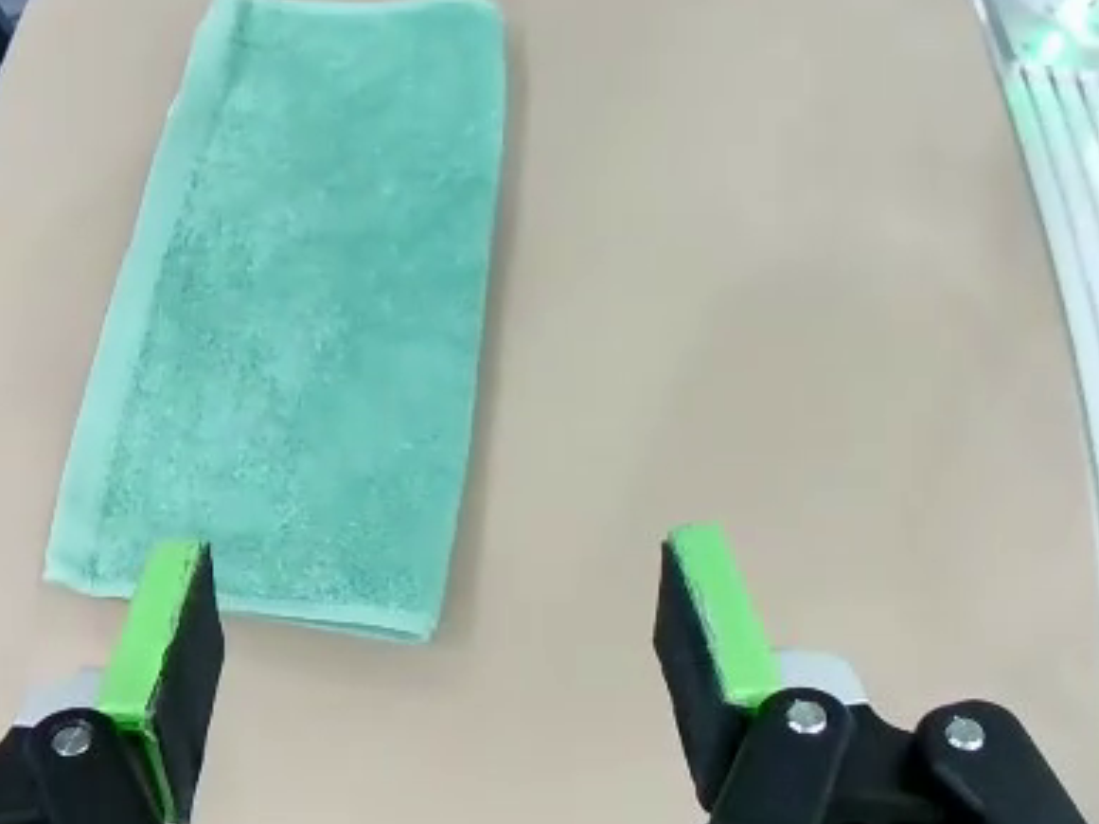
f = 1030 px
[request] Is the measured width of the green towel at (285, 367) below 30 cm? Reply YES or NO.
[reply] YES.
[request] Tell me: right or left, which way does the green towel at (285, 367) have to move to be centred across the width of the photo?
[reply] Right.
